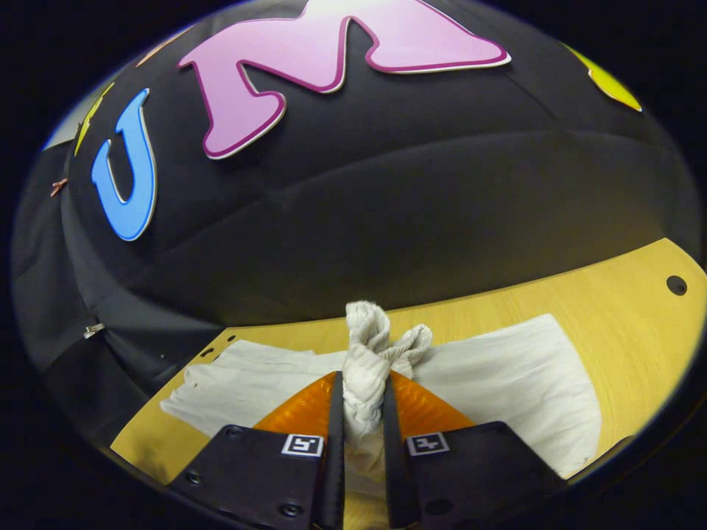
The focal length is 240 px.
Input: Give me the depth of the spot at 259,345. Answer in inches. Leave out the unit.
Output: 15.3
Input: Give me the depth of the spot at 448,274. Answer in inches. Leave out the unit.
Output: 11.3
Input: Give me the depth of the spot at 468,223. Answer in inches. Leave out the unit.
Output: 9.3
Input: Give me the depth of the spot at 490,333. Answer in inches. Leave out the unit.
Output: 8.4
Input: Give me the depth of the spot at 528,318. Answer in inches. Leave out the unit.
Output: 8.7
